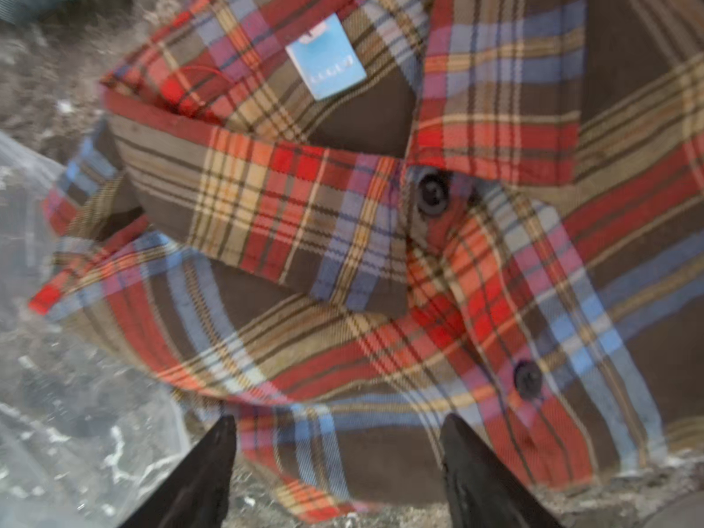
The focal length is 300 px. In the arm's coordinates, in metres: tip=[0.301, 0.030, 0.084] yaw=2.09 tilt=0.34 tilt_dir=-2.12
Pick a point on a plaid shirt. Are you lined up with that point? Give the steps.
Plaid shirt: pixel (336, 314)
Going straight down, the gripper lands at: (350, 383)
Error right in the picture ≈ -0.006 m
Error up in the picture ≈ 0.028 m
Picture right, in the arm's axes = (cos(yaw), sin(yaw)) = (cos(2.09), sin(2.09)) = (-0.496, 0.868)
Picture up, in the arm's axes = (-sin(yaw), cos(yaw)) = (-0.868, -0.496)
Move = error right * picture right + error up * picture up = -0.006 * (-0.496, 0.868) + 0.028 * (-0.868, -0.496) = (-0.021, -0.019) m
New position = tip + move = (0.301, 0.030) + (-0.021, -0.019) = (0.280, 0.011) m
Distance to move = sqrt((-0.021)^2 + (-0.019)^2) = 0.028 m
Lined up (within 0.02 m)? 0.028 >= 0.02, so no
